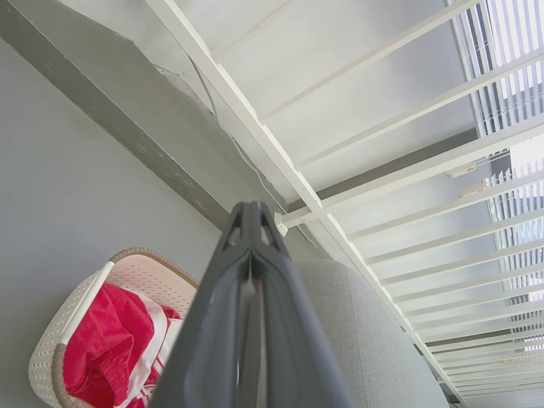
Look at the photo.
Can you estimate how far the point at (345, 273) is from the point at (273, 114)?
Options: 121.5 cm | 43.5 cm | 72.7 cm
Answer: 43.5 cm
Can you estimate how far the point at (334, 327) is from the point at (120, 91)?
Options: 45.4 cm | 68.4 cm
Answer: 68.4 cm
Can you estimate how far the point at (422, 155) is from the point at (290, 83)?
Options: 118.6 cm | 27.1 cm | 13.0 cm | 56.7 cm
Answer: 56.7 cm
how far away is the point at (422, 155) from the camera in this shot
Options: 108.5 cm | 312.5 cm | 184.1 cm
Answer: 108.5 cm
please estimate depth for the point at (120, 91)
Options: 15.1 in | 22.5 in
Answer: 22.5 in
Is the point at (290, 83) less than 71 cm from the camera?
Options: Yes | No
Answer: No
